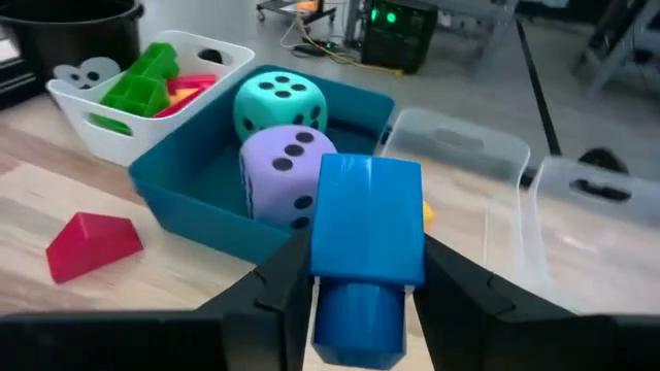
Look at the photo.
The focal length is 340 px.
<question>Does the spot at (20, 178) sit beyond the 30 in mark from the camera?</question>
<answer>no</answer>
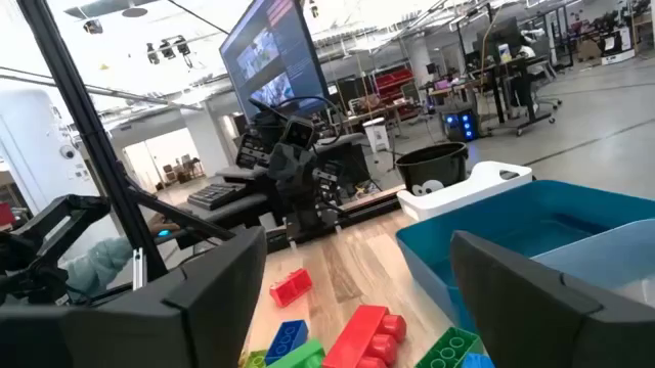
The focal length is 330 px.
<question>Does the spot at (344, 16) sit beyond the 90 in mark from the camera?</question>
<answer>yes</answer>
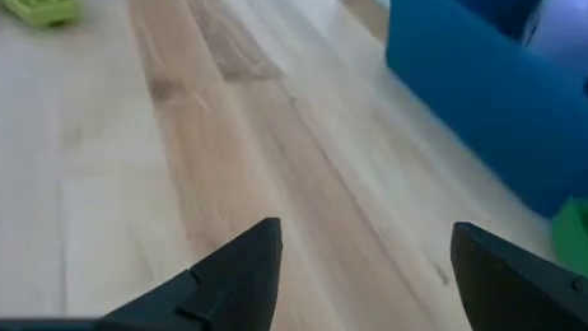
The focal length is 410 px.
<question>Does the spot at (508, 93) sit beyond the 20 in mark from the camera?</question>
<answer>no</answer>
